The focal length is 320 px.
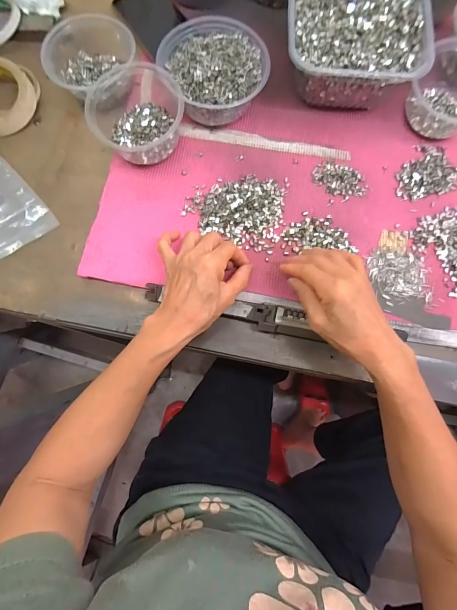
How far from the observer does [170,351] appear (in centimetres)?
32.7

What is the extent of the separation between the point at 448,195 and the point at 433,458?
0.33m

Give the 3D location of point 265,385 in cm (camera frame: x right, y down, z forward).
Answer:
(7.1, 15.6, 61.5)

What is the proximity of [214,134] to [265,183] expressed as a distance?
102 millimetres

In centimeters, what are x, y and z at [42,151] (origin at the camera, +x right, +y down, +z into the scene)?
(-25.4, -20.9, 43.2)

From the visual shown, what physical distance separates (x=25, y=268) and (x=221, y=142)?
30.5 cm

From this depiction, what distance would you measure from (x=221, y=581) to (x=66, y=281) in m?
0.35

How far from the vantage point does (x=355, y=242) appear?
1.329 ft

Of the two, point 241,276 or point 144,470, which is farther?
point 144,470

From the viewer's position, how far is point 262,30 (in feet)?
1.48

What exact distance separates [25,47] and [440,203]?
63.0cm

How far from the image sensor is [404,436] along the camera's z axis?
30.0cm

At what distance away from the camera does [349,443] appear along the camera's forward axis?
0.68 metres

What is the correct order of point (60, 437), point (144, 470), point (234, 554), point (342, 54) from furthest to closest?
point (144, 470) → point (342, 54) → point (60, 437) → point (234, 554)

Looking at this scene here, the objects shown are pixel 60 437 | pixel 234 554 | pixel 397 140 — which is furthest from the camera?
pixel 397 140

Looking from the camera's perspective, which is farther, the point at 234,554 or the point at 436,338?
the point at 436,338

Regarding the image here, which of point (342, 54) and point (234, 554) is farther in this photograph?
point (342, 54)

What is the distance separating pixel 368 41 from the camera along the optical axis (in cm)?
38.9

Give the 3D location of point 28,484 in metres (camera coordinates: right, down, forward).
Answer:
(-0.187, 0.167, 0.296)

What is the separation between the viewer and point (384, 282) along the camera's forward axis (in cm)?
39.8

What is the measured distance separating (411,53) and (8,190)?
0.54 meters

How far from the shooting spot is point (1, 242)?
40.4 cm

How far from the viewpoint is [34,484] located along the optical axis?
0.29 metres
